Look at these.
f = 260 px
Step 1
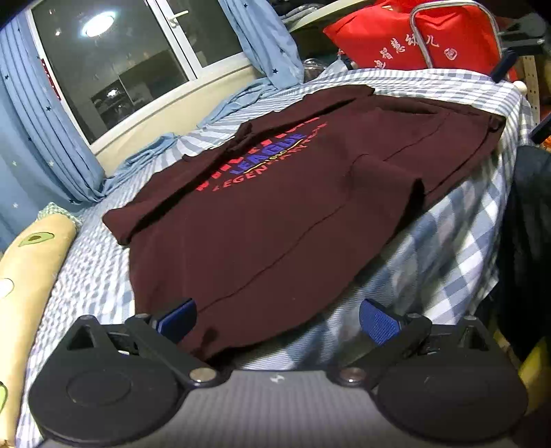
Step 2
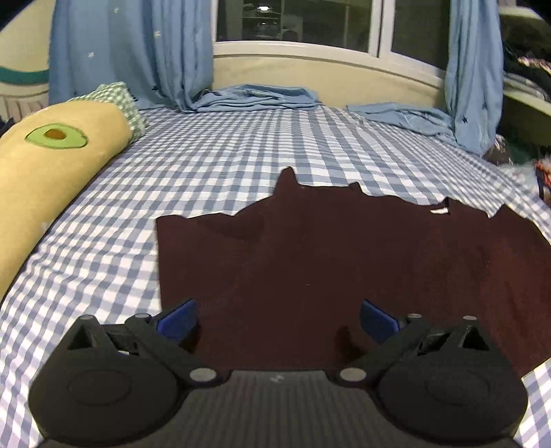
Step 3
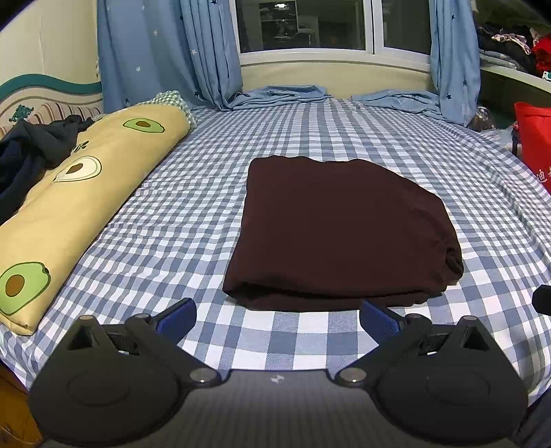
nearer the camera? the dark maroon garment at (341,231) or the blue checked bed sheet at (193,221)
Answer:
dark maroon garment
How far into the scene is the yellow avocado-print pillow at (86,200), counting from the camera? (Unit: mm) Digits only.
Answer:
418
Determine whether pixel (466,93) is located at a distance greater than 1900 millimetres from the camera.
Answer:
no
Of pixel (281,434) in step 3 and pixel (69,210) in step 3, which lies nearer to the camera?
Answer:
pixel (281,434) in step 3
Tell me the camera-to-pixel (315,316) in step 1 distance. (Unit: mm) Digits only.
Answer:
156
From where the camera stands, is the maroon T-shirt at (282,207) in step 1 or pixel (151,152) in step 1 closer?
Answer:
maroon T-shirt at (282,207) in step 1
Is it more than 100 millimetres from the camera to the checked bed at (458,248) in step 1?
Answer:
yes
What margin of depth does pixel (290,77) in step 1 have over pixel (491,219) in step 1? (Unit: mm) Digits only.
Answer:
985
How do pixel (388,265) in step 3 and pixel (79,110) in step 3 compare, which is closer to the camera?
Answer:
pixel (388,265) in step 3
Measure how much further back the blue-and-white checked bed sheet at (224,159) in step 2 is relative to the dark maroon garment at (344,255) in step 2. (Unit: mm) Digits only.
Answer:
233
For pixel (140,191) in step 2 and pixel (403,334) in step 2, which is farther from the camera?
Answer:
pixel (140,191) in step 2
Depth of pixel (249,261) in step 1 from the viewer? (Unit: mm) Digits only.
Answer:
208
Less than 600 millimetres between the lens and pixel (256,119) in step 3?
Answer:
no
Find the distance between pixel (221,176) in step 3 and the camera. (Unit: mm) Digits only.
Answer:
580
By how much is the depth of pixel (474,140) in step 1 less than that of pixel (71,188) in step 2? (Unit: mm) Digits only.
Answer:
141
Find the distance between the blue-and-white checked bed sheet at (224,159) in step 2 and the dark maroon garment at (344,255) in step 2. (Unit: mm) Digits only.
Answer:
352
